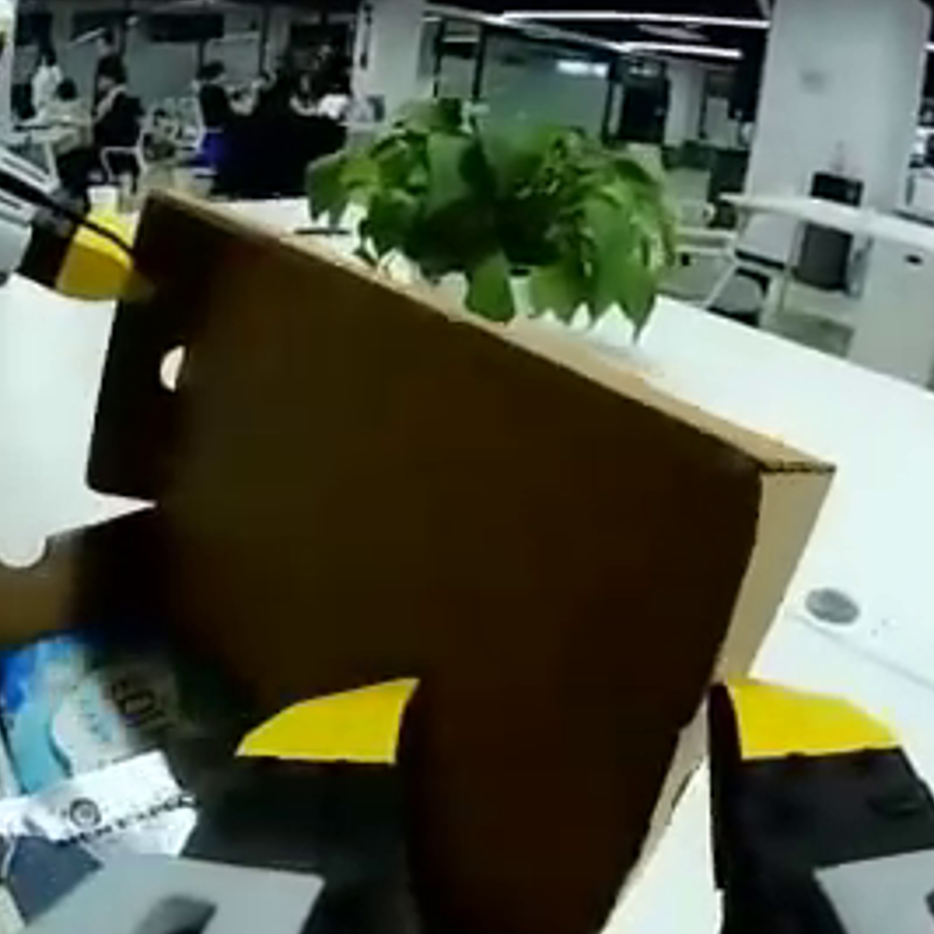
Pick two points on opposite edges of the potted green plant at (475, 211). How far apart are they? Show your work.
Real size ≈ 37.1 cm
Endpoints: (309, 176), (672, 253)
Size in the image = √((672 - 309)² + (253 - 176)²) = 371 px
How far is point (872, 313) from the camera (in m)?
3.026
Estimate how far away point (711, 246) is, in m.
3.548
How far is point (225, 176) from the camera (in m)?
2.989
